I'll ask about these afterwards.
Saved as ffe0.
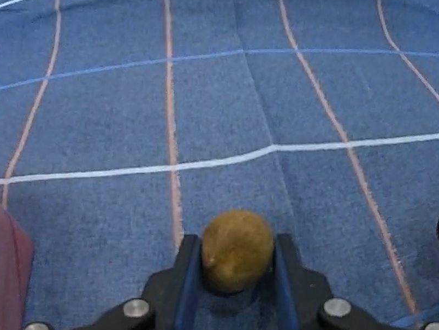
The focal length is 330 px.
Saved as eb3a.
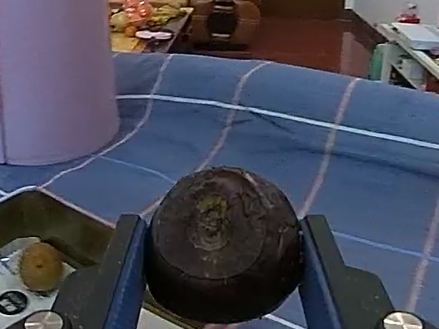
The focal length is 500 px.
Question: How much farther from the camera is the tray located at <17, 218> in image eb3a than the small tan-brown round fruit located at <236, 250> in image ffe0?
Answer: 16.6 centimetres

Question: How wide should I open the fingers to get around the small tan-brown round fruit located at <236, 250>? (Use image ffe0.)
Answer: 2.4 centimetres

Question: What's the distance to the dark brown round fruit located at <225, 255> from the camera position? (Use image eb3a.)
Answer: 10.5 centimetres

